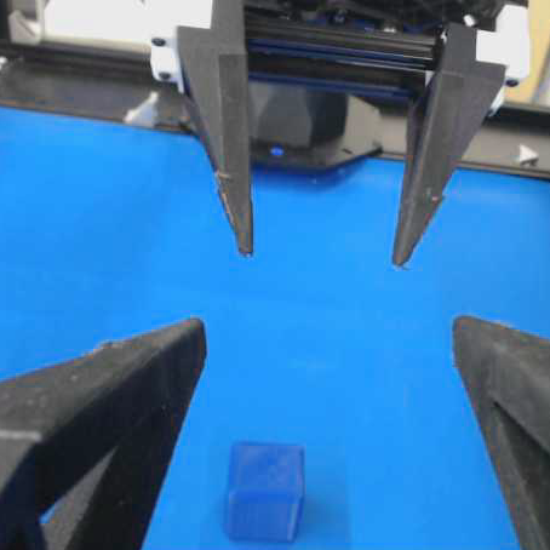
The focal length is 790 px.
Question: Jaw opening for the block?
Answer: 3.9 cm

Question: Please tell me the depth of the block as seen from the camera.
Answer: 40.9 cm

